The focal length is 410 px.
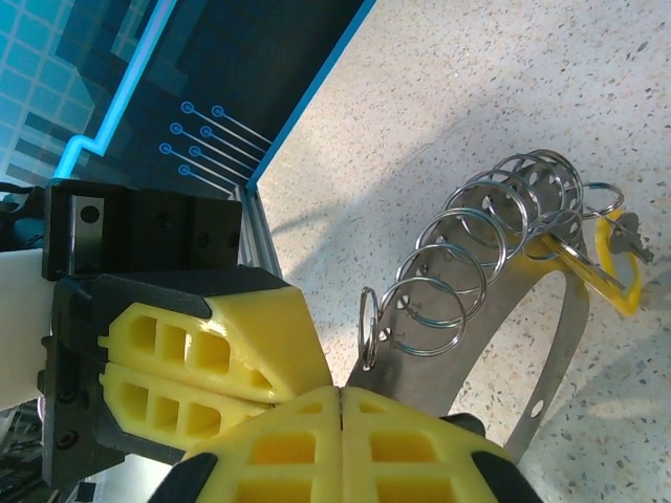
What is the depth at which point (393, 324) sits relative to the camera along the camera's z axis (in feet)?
0.387

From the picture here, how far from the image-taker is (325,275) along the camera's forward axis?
370 mm

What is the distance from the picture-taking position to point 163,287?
0.350 feet

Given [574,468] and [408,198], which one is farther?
[408,198]

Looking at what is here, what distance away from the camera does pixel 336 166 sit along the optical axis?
43.4cm

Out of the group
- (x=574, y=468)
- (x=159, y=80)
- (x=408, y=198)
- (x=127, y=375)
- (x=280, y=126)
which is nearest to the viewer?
(x=127, y=375)

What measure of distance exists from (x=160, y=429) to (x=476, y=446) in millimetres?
88

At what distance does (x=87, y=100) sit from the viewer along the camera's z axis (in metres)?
0.562

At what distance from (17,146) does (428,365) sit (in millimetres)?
681

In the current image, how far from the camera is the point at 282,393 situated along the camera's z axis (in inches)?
3.90

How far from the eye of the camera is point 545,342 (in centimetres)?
19.4

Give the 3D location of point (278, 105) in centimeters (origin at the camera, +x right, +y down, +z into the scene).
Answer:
(-9.1, -23.4, 63.7)

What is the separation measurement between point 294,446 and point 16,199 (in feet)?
0.612

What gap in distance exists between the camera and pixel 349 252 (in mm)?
354

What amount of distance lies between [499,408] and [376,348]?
0.117 metres

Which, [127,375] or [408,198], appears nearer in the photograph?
[127,375]

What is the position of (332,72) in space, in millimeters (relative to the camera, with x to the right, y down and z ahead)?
(-6, -244, 546)
